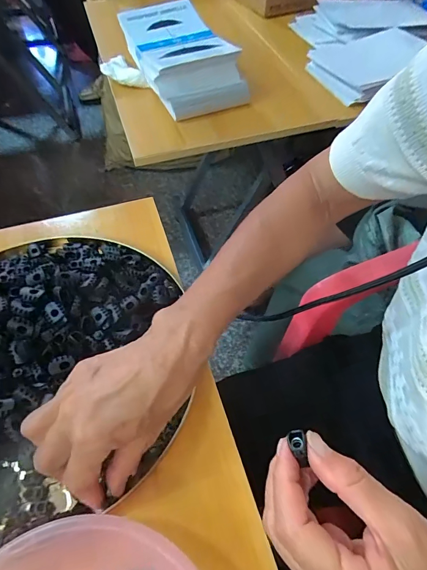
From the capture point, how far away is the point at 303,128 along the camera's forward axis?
533 millimetres

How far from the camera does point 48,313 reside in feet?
1.057

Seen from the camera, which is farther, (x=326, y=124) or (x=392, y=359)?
(x=326, y=124)

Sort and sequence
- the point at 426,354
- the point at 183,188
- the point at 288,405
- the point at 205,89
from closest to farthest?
the point at 426,354 < the point at 288,405 < the point at 205,89 < the point at 183,188

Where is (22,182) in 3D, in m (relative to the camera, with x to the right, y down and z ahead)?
(-0.679, -0.363, 1.297)

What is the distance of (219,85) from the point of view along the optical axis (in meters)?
0.522

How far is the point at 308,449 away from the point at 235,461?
0.378ft

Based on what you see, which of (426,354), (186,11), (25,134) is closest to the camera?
(426,354)

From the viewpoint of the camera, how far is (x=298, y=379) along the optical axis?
44.8cm

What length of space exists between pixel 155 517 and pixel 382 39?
78.3 cm

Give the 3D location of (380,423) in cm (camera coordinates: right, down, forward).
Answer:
(19.5, 16.3, 42.7)

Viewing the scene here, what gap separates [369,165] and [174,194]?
1.006m

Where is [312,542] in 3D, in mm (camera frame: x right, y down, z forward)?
(47, 123, 172)

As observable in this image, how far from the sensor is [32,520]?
0.267 meters

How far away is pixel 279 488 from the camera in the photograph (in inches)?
7.61

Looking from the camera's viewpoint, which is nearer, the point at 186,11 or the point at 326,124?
the point at 326,124

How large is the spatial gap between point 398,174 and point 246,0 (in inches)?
31.15

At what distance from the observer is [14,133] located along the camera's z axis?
1.466 metres

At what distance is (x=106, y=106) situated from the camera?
1.188 metres

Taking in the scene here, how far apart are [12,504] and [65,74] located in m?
1.831

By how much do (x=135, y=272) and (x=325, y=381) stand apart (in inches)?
10.22

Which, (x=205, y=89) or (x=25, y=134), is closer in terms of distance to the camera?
(x=205, y=89)

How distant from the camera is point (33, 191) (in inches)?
50.59
